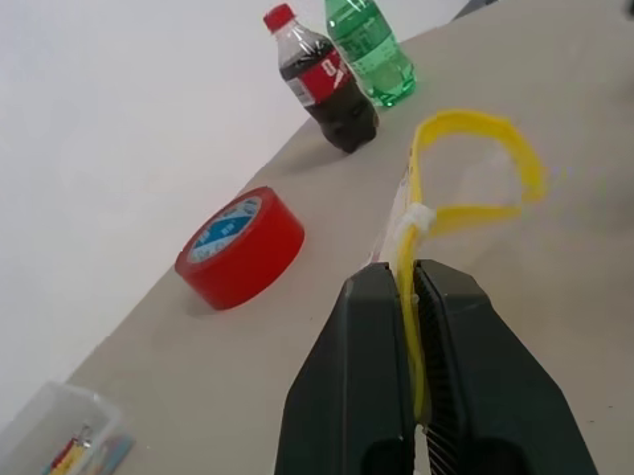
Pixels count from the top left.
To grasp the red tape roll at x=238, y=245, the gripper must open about 10.8cm.
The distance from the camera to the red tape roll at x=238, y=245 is 42.7cm.
